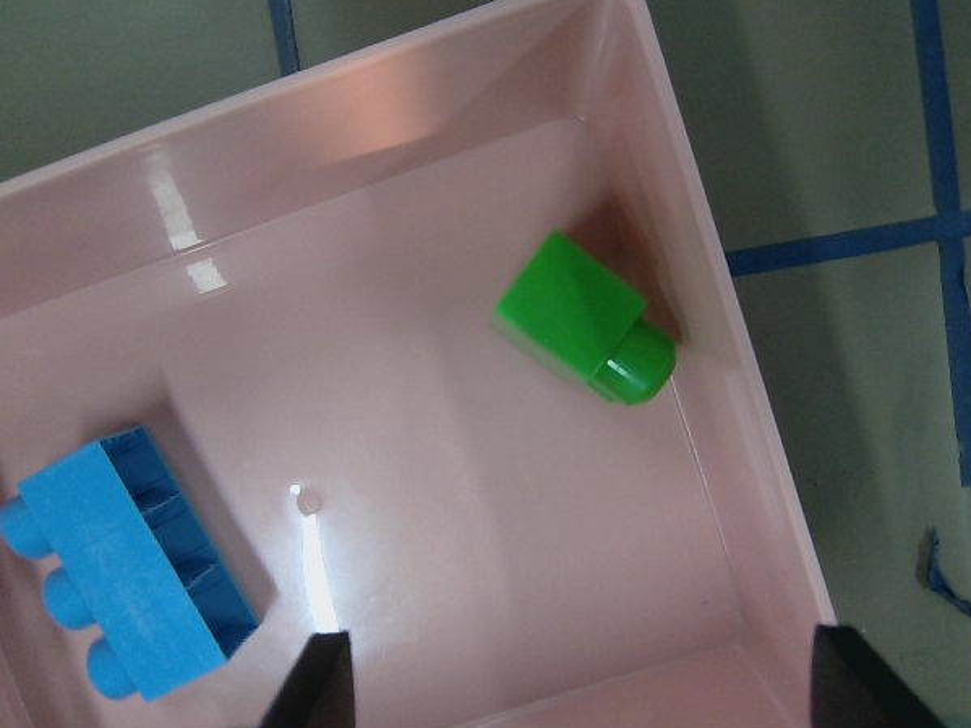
Operator: How far laterally do the gripper fingers have to travel to be aligned with the blue block in mm?
Robot: Left: 151 mm
Operator: 200 mm forward along the gripper axis — would that still leave it short of the blue block? Answer yes or no.
Robot: No
